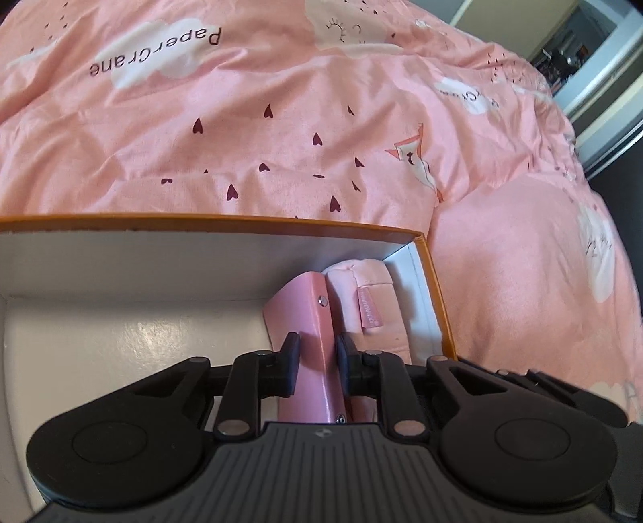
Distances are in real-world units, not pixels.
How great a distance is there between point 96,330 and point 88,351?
1.5cm

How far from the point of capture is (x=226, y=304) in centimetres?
19.5

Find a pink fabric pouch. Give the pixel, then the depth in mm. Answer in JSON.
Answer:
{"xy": [373, 298], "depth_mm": 151}

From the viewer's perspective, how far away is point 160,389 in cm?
7.7

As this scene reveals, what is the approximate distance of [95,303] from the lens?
0.16m

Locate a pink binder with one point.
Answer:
[310, 318]

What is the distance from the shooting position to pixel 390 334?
0.15m

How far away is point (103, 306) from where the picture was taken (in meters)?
0.16

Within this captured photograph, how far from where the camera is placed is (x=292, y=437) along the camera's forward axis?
2.32 inches

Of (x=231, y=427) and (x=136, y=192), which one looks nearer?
(x=231, y=427)

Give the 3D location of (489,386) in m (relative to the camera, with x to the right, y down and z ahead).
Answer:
(0.050, 0.032, 0.077)

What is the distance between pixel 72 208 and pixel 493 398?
0.26 m

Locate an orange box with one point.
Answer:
(241, 223)

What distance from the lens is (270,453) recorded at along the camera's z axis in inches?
2.13

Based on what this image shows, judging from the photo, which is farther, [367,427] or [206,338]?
[206,338]

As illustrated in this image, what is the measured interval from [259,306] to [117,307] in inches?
3.92

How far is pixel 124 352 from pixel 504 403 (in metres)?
0.20

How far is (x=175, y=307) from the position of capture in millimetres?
181

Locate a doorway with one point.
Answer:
(582, 52)

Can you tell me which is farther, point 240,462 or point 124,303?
point 124,303

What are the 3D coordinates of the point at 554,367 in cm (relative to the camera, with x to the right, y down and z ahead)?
(18.4, 7.1, 18.1)
